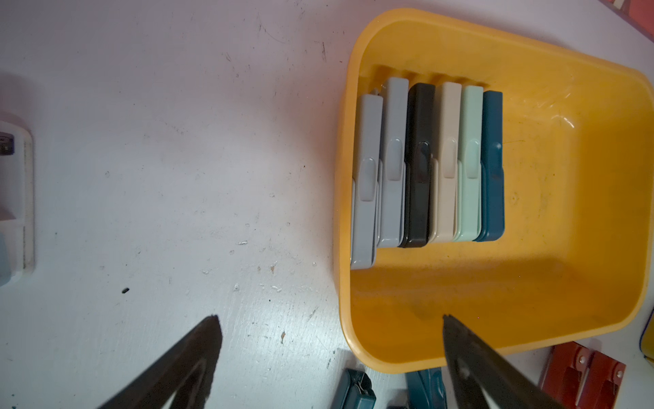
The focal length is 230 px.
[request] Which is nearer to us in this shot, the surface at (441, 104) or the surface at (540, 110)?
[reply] The surface at (441, 104)
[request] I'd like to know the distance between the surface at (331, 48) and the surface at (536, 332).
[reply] 31.5cm
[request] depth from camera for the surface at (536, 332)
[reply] 21.4cm
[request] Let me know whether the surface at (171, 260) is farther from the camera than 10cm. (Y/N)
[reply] Y
